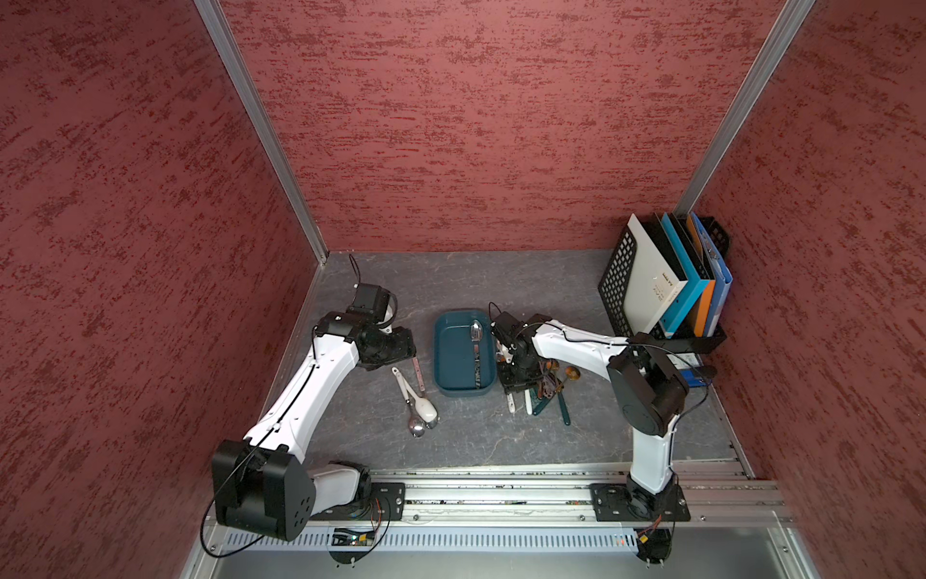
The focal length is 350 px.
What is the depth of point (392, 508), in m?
0.744
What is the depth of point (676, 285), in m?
0.762
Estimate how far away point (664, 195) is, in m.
1.087
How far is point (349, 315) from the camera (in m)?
0.581
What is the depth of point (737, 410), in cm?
89.6
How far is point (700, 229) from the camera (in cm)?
87.4
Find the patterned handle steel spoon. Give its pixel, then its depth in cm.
(476, 330), 100.5 cm
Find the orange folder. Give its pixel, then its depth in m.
(698, 317), 0.872 m
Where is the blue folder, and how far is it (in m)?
(725, 281), 0.778 m
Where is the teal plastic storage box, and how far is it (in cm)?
(453, 358), 96.4 cm
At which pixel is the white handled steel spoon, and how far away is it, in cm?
(416, 428), 85.8 cm
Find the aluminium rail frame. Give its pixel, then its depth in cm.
(707, 519), 73.4 cm
